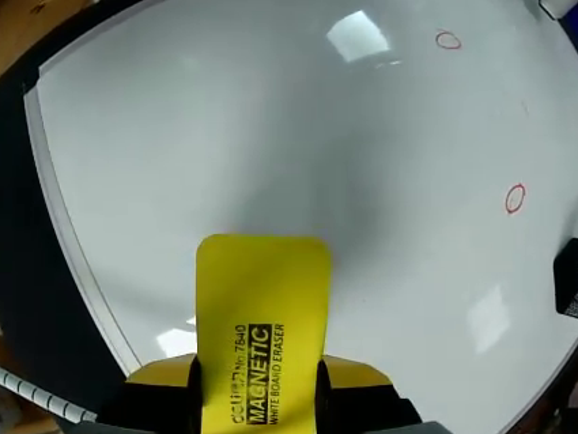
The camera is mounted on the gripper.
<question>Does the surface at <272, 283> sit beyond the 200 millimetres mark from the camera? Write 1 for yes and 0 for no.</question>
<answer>0</answer>
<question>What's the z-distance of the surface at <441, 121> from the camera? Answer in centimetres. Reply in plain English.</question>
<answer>The range from the camera to the surface at <441, 121> is 20 centimetres.</answer>
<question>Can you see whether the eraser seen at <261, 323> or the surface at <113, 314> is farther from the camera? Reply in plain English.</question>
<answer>Between the eraser seen at <261, 323> and the surface at <113, 314>, the more distant from the lens is the surface at <113, 314>.</answer>
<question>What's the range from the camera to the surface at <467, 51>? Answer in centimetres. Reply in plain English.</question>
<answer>The surface at <467, 51> appears at a camera distance of 22 centimetres.</answer>
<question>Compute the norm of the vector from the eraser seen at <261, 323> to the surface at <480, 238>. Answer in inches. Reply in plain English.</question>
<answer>The vector from the eraser seen at <261, 323> to the surface at <480, 238> has a length of 8 inches.</answer>
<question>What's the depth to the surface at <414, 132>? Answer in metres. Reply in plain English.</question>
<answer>The distance between the lens and the surface at <414, 132> is 0.20 metres.</answer>
